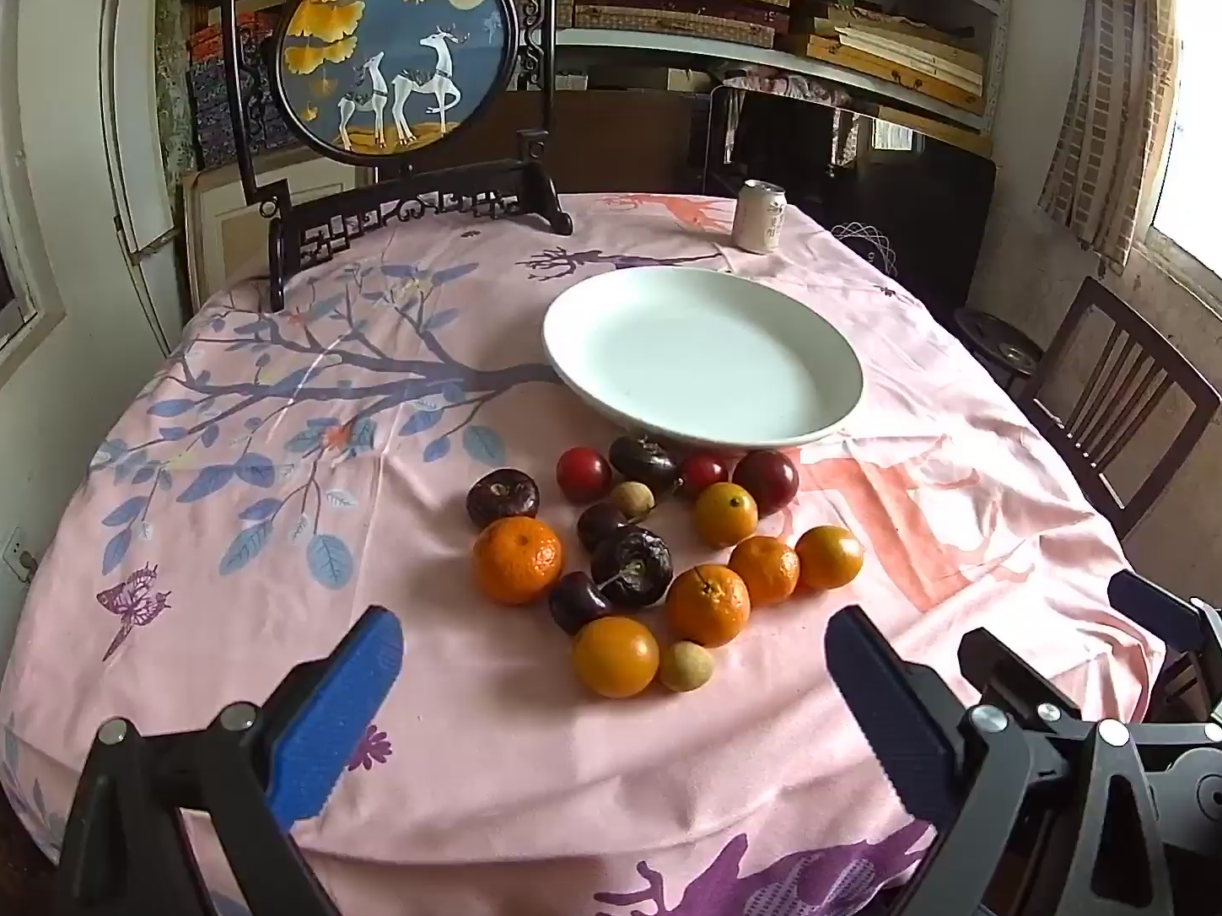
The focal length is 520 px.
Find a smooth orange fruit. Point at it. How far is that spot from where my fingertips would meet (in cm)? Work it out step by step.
Where the fingertips would meet: at (610, 595), depth ≈ 13.1 cm
Smooth orange fruit: at (519, 555), depth ≈ 24.2 cm
Ahead = object depth - fingertip depth = 24.2 - 13.1 = 11.1 cm
Right of the fingertips ≈ -4.3 cm
Down from the fingertips ≈ 1.1 cm
Total distance = sqrt(ahead^2 + right^2 + down^2) = sqrt(11.1^2 + (-4.3)^2 + 1.1^2) = 12.0 cm
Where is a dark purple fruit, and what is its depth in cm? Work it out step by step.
Location: (506, 493)
Edges: (466, 505), (537, 487)
Span in the image = sqrt((537 - 466)^2 + (505 - 487)^2) = 73 px
True span ≈ 4.2 cm
Distance = focal length * true span / span in the image = 520 * 4.2 / 73 = 29.9 cm
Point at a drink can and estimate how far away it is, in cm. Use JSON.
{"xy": [759, 216], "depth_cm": 59.2}
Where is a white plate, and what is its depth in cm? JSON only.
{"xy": [684, 352], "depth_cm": 42.1}
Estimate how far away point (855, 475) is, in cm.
33.7
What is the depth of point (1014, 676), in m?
0.104
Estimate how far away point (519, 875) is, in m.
0.140
